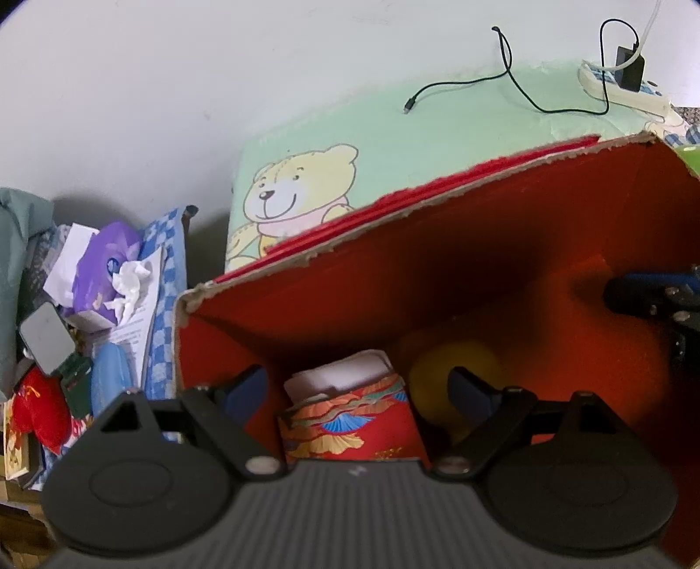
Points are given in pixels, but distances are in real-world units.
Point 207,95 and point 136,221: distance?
Approx. 0.312 m.

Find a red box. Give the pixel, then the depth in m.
437,262, 0.176 m

